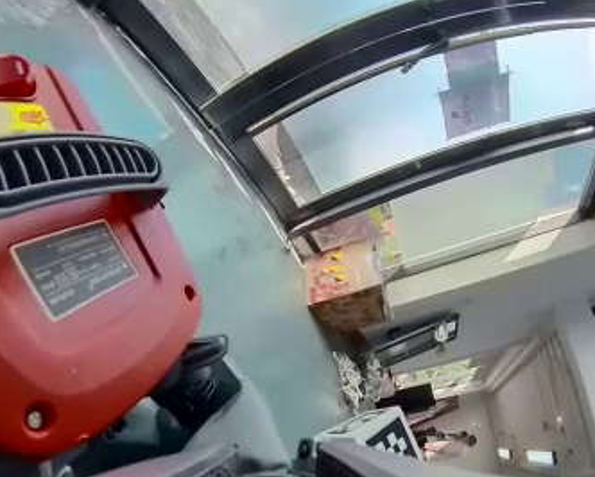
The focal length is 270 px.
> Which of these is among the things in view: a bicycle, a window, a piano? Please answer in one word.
Window
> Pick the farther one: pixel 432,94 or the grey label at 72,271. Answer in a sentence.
Pixel 432,94 is more distant.
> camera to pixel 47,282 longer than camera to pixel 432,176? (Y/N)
N
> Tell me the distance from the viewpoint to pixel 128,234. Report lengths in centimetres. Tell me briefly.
Around 14.2 cm.
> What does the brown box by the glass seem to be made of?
Cardboard, it seems
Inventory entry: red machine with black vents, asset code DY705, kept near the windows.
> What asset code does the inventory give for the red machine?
Asset code DY705
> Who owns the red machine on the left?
Can't tell from the photo
